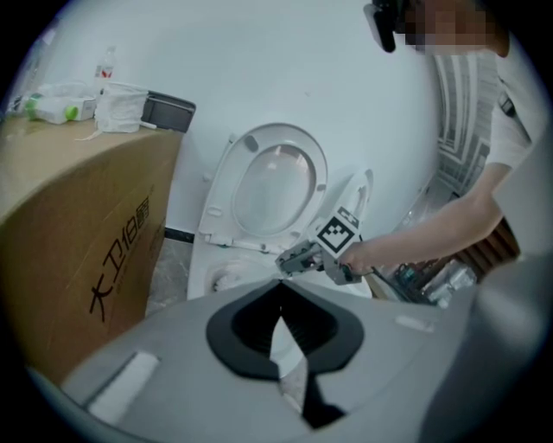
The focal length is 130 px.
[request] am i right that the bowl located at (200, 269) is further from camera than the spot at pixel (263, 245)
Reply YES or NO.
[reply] NO
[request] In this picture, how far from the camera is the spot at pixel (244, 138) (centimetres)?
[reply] 27.3 centimetres
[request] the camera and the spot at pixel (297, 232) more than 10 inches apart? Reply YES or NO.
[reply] YES
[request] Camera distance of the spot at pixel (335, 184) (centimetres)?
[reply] 87.1 centimetres
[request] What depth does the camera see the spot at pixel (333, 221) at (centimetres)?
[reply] 22.9 centimetres
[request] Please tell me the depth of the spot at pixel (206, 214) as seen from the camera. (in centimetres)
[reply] 32.7 centimetres
